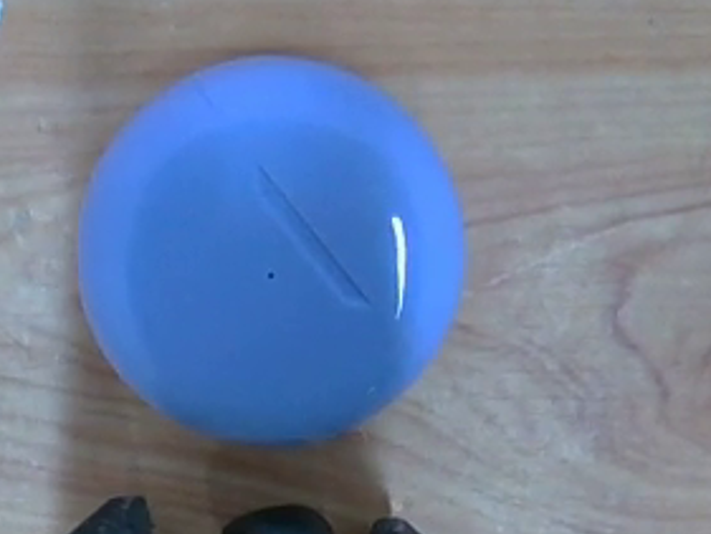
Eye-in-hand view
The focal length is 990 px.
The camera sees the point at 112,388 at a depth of 5.6 inches.
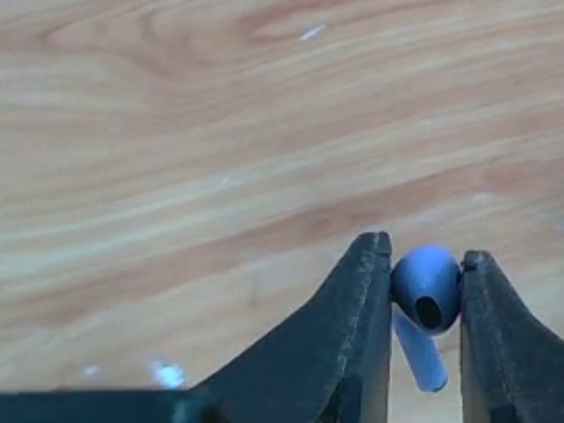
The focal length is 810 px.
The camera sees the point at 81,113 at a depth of 13.7 inches.
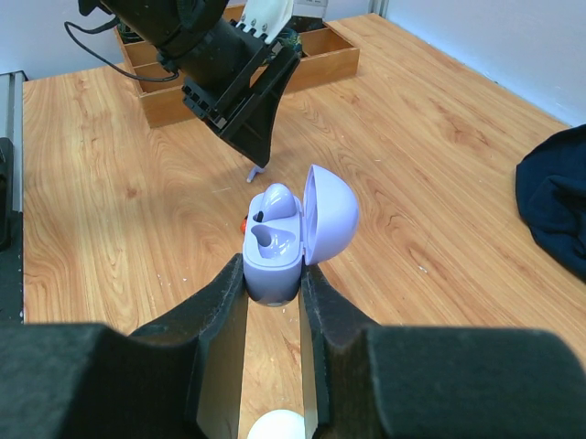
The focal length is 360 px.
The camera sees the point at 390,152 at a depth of 18.4 inches.
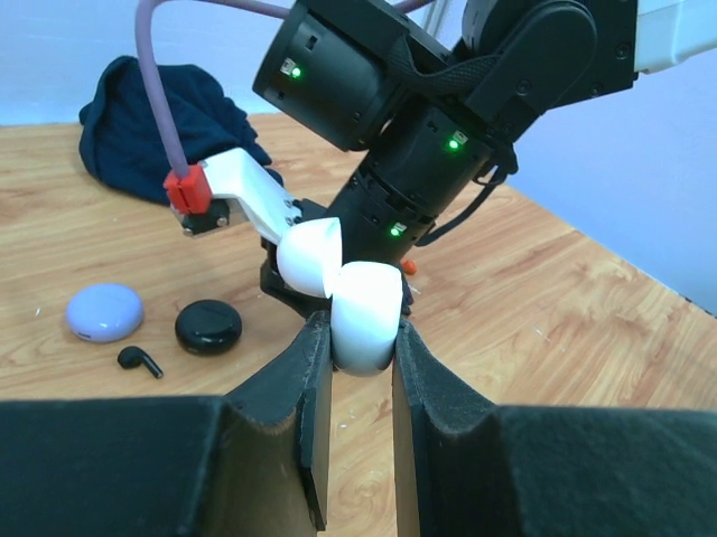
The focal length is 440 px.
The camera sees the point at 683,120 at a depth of 24.9 inches.
